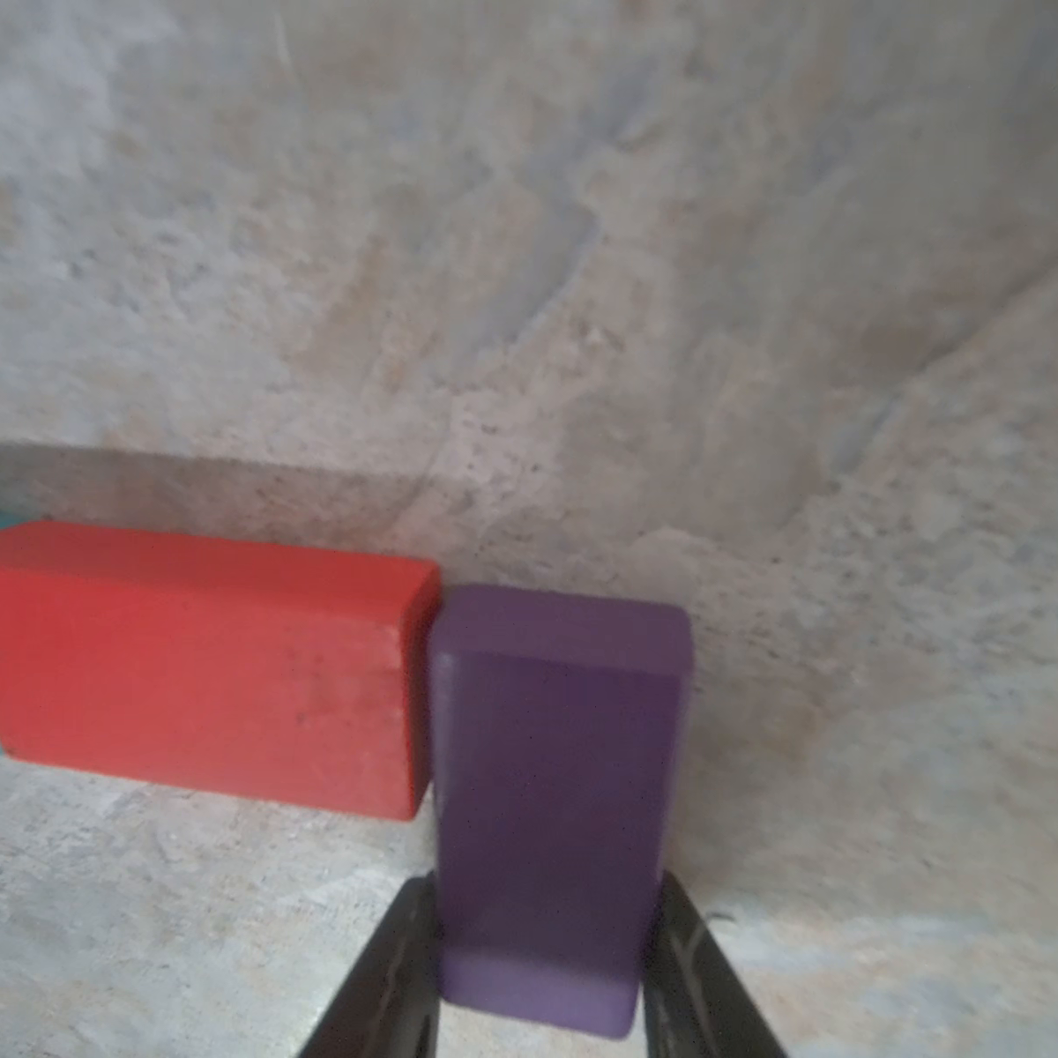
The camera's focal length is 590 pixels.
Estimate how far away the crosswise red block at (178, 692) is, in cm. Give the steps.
Real size ≈ 3.2 cm
Edges: (169, 784), (195, 537)
Size in the image = √((195 − 169)² + (784 − 537)²) = 248 px
Distance = focal length × real size / size in the image = 590 × 3.2 / 248 = 7.6 cm
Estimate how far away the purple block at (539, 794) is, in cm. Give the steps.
Real size ≈ 6.1 cm
Edges: (507, 1015), (569, 595)
Size in the image = √((569 − 507)² + (1015 − 595)²) = 425 px
Distance = focal length × real size / size in the image = 590 × 6.1 / 425 = 8.5 cm
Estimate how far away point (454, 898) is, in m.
0.082
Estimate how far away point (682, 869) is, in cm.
9.5
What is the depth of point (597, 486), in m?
0.074
